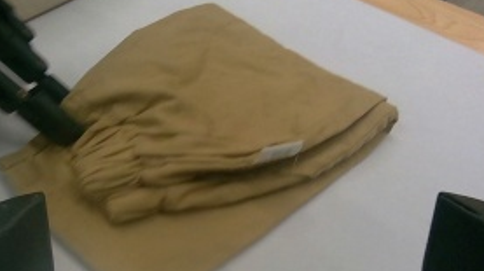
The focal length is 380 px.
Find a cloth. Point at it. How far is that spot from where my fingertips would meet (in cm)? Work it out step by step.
Where the fingertips would meet: pixel (232, 205), depth ≈ 11.2 cm
Cloth: pixel (229, 126), depth ≈ 25.1 cm
Ahead = object depth - fingertip depth = 25.1 - 11.2 = 13.9 cm
Right of the fingertips ≈ 0.9 cm
Down from the fingertips ≈ -4.4 cm
Straight-line distance = sqrt(ahead^2 + right^2 + down^2) = sqrt(13.9^2 + 0.9^2 + (-4.4)^2) = 14.6 cm
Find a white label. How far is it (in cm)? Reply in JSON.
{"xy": [283, 151], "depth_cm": 23.1}
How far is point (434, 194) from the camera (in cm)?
24.6
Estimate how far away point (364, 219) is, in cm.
23.7
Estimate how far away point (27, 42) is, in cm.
24.6
